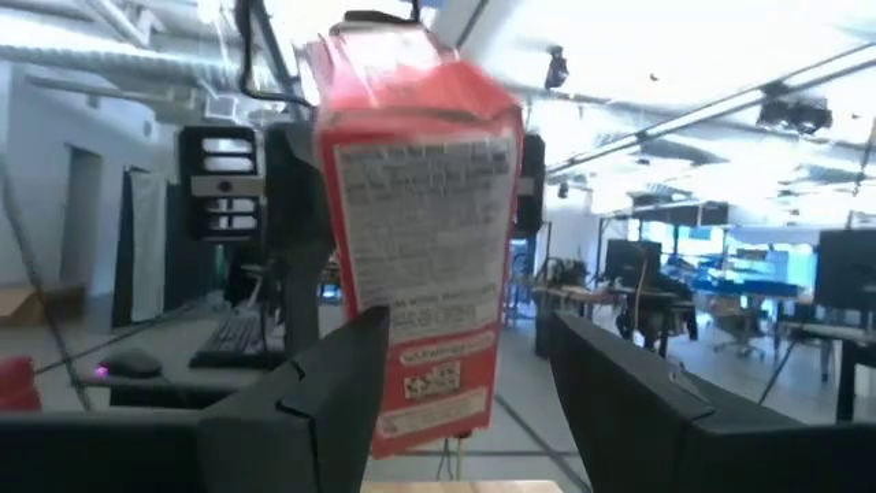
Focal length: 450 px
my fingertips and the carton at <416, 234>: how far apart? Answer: 0.027 m.
